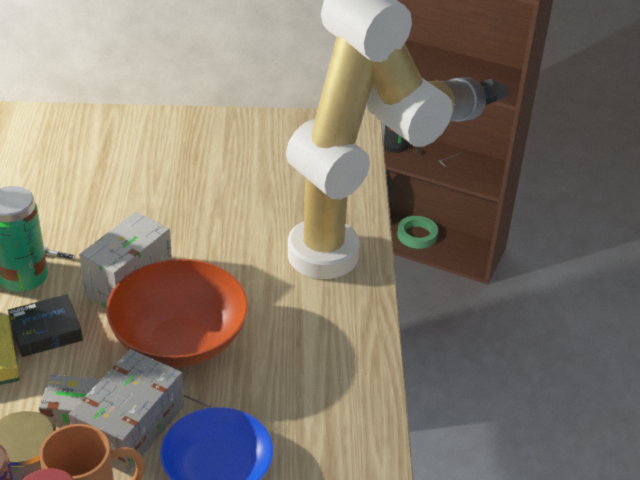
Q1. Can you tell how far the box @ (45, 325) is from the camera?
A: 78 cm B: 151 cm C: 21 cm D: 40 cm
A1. B

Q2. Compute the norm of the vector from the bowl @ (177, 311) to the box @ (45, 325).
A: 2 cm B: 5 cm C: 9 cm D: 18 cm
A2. D

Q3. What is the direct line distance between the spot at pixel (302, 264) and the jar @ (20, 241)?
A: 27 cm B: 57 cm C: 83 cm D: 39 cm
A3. D

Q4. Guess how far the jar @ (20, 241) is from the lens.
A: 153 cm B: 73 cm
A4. A

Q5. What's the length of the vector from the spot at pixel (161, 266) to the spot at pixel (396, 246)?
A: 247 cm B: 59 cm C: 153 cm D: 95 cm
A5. C

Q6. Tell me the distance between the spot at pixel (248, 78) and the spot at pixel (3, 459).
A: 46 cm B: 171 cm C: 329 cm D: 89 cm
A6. D

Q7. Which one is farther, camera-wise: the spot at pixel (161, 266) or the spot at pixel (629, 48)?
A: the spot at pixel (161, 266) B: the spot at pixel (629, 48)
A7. B

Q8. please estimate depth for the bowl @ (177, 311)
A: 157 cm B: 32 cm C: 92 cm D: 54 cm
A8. A

